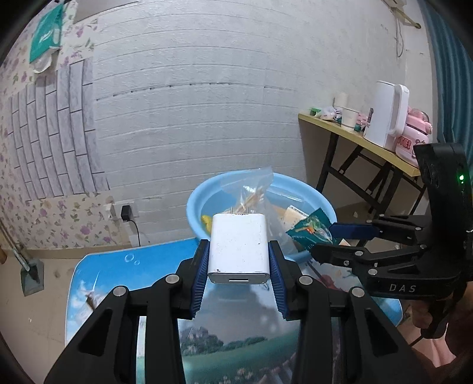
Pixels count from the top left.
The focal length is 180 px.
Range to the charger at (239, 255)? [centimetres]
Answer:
The camera is 10.4 centimeters from the charger at (239, 255).
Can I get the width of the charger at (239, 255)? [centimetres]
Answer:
It measures about 3.6 centimeters.
